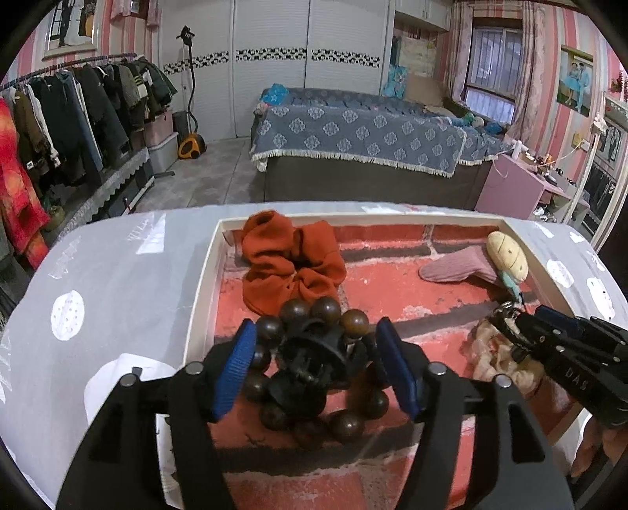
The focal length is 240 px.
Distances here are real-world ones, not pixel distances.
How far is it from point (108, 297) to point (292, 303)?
178 millimetres

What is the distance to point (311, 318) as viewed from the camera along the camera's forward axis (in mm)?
139

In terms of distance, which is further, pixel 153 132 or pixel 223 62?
pixel 223 62

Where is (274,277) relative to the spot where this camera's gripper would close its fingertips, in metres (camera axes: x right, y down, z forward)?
(-0.028, -0.021, 0.035)

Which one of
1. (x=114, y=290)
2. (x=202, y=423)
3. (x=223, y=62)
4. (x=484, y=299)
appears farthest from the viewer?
(x=223, y=62)

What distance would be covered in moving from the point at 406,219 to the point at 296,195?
1278 millimetres

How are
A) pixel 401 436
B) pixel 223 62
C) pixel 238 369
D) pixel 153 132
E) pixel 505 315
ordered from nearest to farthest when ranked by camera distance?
pixel 238 369 → pixel 401 436 → pixel 505 315 → pixel 153 132 → pixel 223 62

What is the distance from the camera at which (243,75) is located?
2.337 m

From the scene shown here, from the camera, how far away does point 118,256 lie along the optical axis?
0.199m

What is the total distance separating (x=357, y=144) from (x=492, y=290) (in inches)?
49.44

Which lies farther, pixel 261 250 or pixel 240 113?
pixel 240 113

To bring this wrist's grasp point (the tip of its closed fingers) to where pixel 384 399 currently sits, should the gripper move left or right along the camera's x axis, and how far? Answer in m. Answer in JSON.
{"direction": "right", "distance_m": 0.040}

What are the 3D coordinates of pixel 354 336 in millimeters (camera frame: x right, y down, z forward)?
(24, 48, 141)

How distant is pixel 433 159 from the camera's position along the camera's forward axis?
4.455 ft

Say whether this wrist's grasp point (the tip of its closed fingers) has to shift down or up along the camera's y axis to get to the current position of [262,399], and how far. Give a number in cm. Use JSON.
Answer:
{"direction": "down", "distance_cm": 4.5}

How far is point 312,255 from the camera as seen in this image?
0.178 m

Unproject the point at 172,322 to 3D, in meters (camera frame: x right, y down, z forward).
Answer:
(-0.108, 0.049, 0.156)

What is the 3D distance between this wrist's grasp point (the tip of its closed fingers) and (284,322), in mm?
24

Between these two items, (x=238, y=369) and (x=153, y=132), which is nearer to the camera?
(x=238, y=369)

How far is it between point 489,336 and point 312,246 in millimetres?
149

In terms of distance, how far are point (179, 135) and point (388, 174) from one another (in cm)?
251.9

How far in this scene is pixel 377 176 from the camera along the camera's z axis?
141.4cm

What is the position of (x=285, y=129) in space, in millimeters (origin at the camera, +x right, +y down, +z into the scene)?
(-154, -671, 1139)

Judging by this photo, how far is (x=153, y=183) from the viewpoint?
1.964 m

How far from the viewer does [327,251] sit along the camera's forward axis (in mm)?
182

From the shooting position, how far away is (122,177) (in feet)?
4.545

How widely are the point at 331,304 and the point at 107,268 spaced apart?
234 mm
